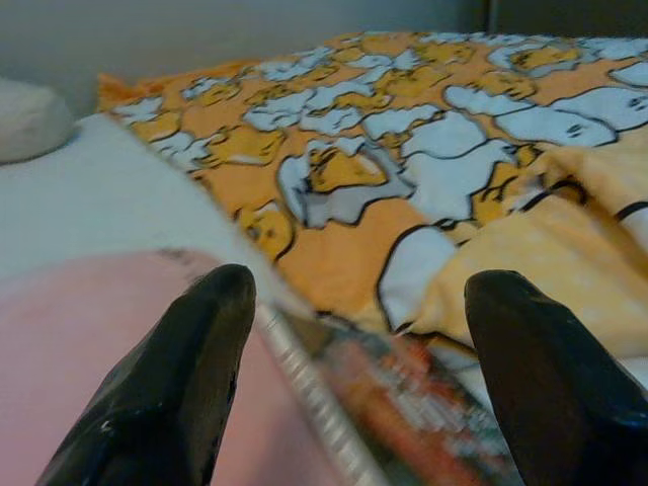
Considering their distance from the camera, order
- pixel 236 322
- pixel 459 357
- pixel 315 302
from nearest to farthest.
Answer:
pixel 236 322, pixel 459 357, pixel 315 302

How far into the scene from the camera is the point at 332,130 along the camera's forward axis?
0.594 meters

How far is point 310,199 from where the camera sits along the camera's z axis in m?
0.441

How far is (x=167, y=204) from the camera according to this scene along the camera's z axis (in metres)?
0.516

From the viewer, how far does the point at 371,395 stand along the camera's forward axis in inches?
7.50

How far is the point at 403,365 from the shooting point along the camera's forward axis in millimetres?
236

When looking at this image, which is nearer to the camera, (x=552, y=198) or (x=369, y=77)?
(x=552, y=198)

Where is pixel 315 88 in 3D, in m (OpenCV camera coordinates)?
(-0.021, -0.294, 0.774)

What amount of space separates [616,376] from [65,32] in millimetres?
1094

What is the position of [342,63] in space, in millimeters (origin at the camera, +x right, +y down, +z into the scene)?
(35, -393, 888)

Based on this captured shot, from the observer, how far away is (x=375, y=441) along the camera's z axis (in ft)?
0.536

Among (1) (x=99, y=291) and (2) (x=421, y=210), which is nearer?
(1) (x=99, y=291)

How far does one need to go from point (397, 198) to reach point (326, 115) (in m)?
0.300

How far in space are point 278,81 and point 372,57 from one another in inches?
8.34

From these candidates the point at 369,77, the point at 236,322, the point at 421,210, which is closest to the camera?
the point at 236,322

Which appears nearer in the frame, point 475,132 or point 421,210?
point 421,210

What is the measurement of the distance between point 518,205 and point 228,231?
0.285m

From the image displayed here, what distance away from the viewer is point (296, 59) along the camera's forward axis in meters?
0.979

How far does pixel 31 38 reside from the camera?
0.835 metres

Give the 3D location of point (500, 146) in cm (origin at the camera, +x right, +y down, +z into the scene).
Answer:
(20.3, -11.4, 47.8)

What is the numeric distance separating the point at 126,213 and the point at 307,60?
2.048 feet

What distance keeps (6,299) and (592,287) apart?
1.119 feet

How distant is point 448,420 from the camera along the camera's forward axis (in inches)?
7.94
